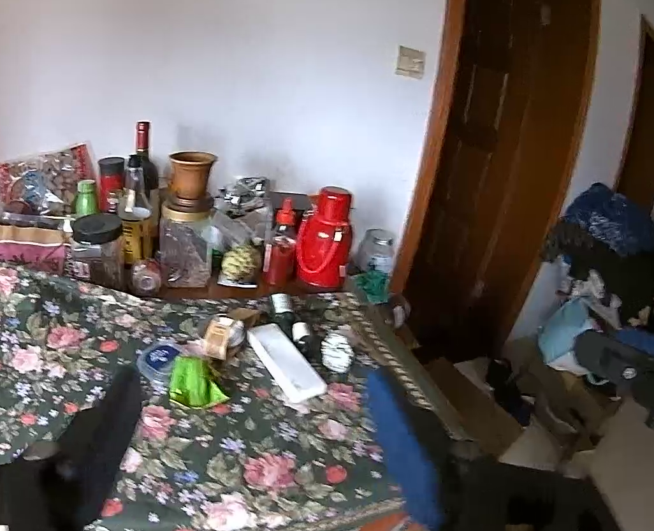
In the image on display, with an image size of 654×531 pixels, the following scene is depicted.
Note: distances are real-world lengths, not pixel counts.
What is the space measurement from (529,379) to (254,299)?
1474mm

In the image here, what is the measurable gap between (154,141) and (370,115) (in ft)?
1.857

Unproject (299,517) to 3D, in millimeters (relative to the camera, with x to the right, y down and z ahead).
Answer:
(-19, 281, 373)

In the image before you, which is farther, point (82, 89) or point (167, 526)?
point (82, 89)

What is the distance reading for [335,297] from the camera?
2.445 ft

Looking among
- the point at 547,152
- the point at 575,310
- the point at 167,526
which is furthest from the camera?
the point at 547,152

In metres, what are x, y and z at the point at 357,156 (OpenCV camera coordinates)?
(0.090, -0.300, 1.058)

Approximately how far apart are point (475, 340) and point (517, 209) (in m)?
0.725

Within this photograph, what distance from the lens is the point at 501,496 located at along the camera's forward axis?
0.229ft

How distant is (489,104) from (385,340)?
1.540 meters

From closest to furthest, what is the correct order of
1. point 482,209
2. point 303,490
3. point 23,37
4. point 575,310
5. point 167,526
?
point 167,526 < point 303,490 < point 23,37 < point 575,310 < point 482,209

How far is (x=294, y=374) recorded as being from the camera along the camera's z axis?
1.757 feet

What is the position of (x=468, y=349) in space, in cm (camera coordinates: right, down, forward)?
(76.7, 43.4, 197.0)

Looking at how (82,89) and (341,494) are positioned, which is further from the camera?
(82,89)

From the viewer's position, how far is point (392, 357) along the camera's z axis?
0.633 metres

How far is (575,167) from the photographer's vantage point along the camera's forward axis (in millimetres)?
1446

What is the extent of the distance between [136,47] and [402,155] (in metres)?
0.775

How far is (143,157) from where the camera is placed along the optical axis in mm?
678

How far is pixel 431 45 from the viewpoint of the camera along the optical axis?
0.964 metres

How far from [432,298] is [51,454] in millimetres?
2251

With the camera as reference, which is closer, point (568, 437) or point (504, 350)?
point (568, 437)

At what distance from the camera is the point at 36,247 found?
1.875ft

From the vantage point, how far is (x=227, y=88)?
0.833 m
